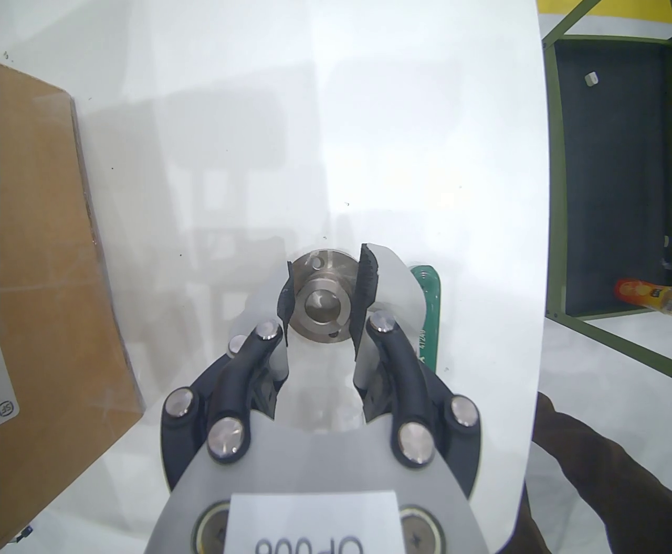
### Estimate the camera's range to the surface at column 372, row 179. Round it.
The camera's distance to the surface at column 372, row 179 comes out to 14 cm.

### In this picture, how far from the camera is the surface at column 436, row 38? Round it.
The surface at column 436, row 38 appears at a camera distance of 12 cm.

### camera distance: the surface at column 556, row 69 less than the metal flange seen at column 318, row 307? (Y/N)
N.

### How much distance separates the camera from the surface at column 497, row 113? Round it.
The depth of the surface at column 497, row 113 is 13 cm.

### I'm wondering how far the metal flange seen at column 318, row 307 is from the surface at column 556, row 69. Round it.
Taking depth into account, the surface at column 556, row 69 and the metal flange seen at column 318, row 307 are 79 cm apart.

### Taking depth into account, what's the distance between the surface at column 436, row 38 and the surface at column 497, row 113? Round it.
Measured in 3D, the distance from the surface at column 436, row 38 to the surface at column 497, row 113 is 5 cm.

